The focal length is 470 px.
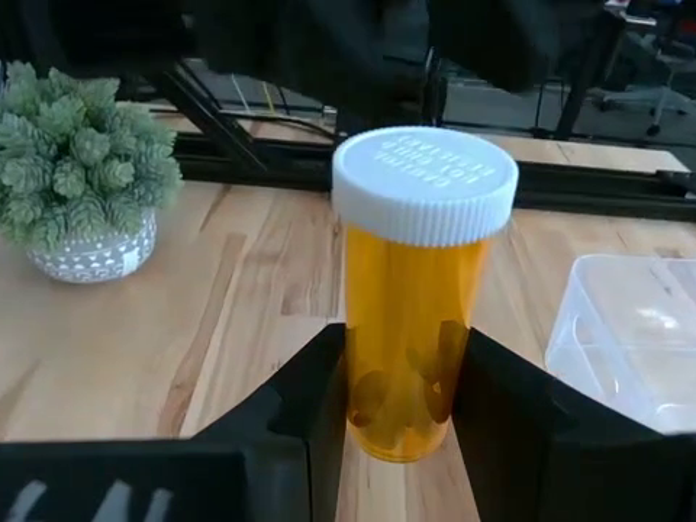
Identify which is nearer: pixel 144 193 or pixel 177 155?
pixel 144 193

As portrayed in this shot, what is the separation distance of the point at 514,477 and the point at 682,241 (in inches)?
20.06

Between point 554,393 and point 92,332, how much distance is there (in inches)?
12.93

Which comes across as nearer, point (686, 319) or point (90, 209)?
point (90, 209)

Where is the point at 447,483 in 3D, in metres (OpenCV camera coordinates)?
(0.056, 0.124, 0.259)

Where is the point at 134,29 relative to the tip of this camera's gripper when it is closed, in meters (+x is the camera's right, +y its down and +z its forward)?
(-0.077, -0.087, 0.030)

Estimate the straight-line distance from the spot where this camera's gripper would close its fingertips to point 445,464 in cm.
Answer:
19.3

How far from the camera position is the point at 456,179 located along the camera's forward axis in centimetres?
7.1

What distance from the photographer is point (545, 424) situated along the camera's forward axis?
60 millimetres

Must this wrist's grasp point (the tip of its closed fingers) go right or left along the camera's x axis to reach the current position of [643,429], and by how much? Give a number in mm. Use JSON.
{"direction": "right", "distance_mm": 24}

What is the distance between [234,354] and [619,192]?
1.446 ft

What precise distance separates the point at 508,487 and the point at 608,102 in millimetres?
3681

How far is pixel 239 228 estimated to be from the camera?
427 mm

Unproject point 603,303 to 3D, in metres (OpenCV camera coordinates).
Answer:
(0.212, 0.035, 0.381)

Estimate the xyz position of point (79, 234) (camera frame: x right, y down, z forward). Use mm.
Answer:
(-171, -17, 301)

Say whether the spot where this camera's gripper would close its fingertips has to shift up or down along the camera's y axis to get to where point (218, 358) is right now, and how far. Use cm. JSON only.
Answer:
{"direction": "down", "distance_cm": 4.7}

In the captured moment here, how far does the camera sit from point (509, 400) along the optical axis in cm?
6.8

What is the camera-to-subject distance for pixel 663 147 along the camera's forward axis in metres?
2.759

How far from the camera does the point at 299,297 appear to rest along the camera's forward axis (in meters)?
0.364

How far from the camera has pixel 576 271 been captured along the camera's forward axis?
291mm

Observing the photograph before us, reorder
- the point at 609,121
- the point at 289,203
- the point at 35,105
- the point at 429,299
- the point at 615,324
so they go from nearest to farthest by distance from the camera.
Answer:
1. the point at 429,299
2. the point at 35,105
3. the point at 615,324
4. the point at 289,203
5. the point at 609,121

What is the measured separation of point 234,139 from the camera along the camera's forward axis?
1.521 ft

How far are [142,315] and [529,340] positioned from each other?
28.5cm

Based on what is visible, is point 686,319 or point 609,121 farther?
point 609,121

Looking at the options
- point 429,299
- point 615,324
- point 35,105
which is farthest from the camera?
point 615,324

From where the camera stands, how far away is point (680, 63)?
2.913 metres

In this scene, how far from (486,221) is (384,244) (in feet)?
0.051
